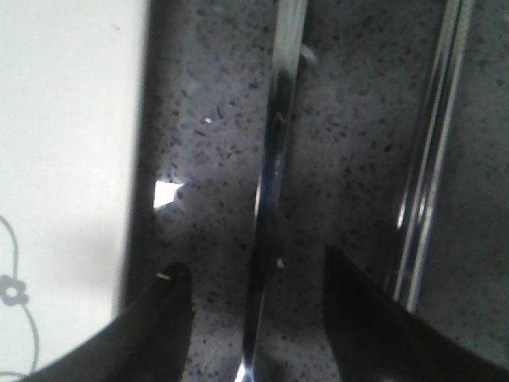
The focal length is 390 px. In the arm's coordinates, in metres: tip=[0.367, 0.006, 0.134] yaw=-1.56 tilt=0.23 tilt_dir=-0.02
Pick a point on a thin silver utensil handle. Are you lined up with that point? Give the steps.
Thin silver utensil handle: at (270, 182)
Spot straight below the gripper: (261, 268)
Gap right in the picture ≈ 0.004 m
Gap up in the picture ≈ 0.030 m
Picture right, in the arm's axes = (cos(yaw), sin(yaw)) = (cos(-1.56), sin(-1.56)) = (0.011, -1.000)
Picture up, in the arm's axes = (-sin(yaw), cos(yaw)) = (1.000, 0.011)
Move = gap right * picture right + gap up * picture up = 0.004 * (0.011, -1.000) + 0.030 * (1.000, 0.011) = (0.030, -0.004) m
Goal = tip + move = (0.367, 0.006) + (0.030, -0.004) = (0.397, 0.002) m
Distance to move = sqrt(0.030^2 + (-0.004)^2) = 0.030 m
Lined up (within 0.02 m)? 0.030 >= 0.02, so no
